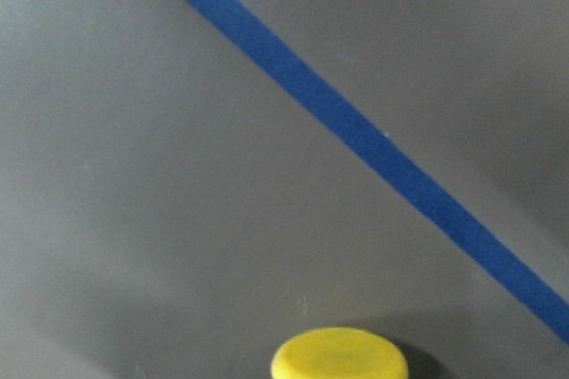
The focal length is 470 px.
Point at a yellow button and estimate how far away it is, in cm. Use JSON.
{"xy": [338, 371], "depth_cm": 12.9}
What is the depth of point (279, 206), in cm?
14.9
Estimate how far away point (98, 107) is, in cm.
14.2
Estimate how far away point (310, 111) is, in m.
0.144
